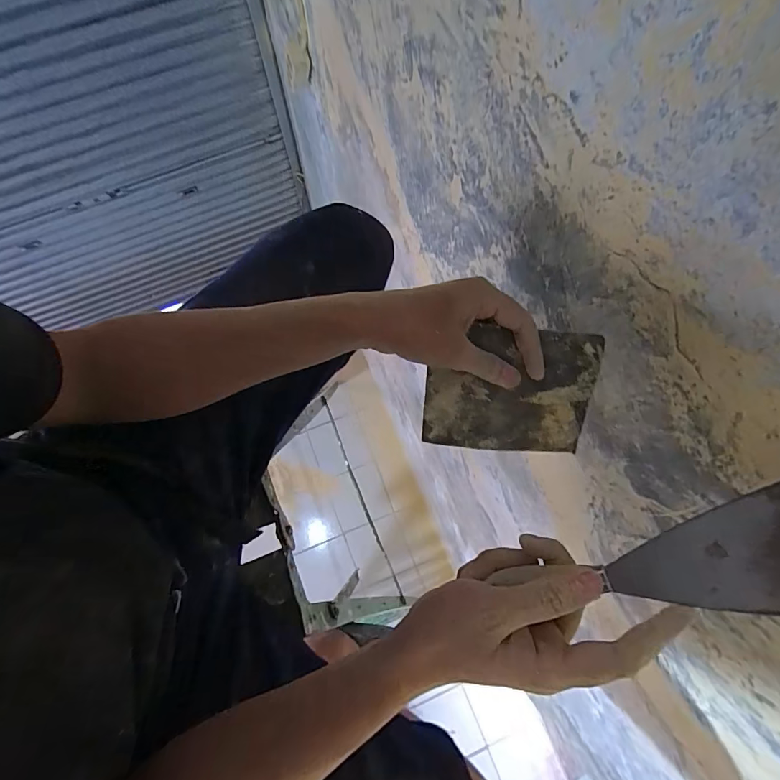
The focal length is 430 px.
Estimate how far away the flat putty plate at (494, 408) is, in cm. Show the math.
Endpoints: (425, 382), (597, 382)
Actual size ≈ 14.8 cm
Size in pixels = 597 − 425 = 172 px
Depth = focal length × actual size ÷ size in pixels = 430 × 14.8 ÷ 172 = 37.0 cm
